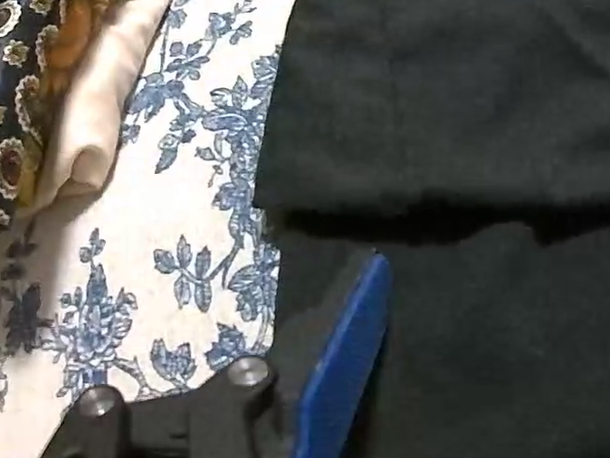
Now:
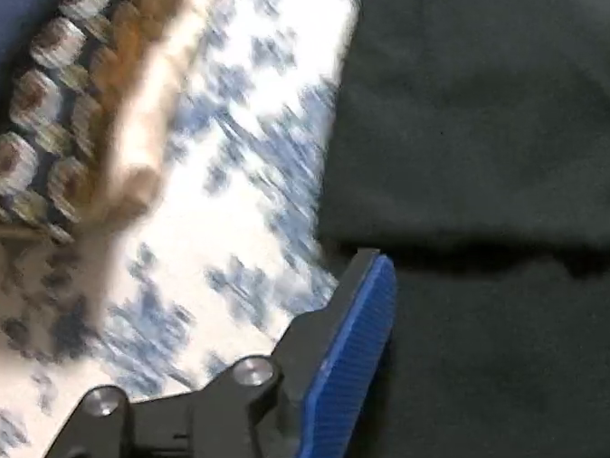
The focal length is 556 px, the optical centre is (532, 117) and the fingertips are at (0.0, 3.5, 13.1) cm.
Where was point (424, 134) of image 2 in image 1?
[374, 93]
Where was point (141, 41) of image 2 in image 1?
[94, 21]
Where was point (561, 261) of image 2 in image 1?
[527, 223]
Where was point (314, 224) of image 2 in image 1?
[254, 193]
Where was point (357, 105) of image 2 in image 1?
[301, 66]
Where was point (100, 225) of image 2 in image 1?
[48, 209]
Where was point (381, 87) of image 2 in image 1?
[328, 46]
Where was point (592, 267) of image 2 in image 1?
[562, 229]
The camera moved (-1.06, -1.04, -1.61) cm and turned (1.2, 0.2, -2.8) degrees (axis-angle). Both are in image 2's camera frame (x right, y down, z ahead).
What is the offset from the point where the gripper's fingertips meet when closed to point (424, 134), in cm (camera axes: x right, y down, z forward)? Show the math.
In image 1: (374, 93)
Lens distortion: small
With the camera's turn undone = (374, 93) rotated by (-1.2, -0.2, 2.8) degrees = (373, 97)
Parallax in x = 373 - 424 = -51 px
Pixels from centre = 373 - 532 = -159 px
Depth = (focal length * move right - pixels from centre * move ahead) / parallax = (556 * (-1.06) - (-159) * (-1.61)) / (-51) = (-589.36 - 255.99) / (-51) = -845.35 / (-51) = 16.6 cm
Right of the camera = (x - centre x) * depth / focal length = (424 - 532) * 16.6 / 556 = -3.2 cm
Down from the camera = (y - centre y) * depth / focal length = (134 - 117) * 16.6 / 556 = 0.5 cm
From the fingertips = (right, down, depth) - fingertips = (-3.2, 0.5, 16.6) - (0.0, 3.5, 13.1) = (-3.2, -3.0, 3.5) cm
If I closed now, would that point be between the fingertips? no
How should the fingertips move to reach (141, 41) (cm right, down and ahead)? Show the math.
In image 1: (94, 21)
Lens distortion: too large to triangulate
Depth ≈ 16.2 cm
Right of the camera ≈ -14.0 cm
Down from the camera ≈ -2.7 cm
From the fingertips = (right, down, depth) - fingertips = (-14.0, -2.7, 16.2) - (0.0, 3.5, 13.1) = (-14.0, -6.2, 3.1) cm
If I closed now, would that point be between the fingertips? no
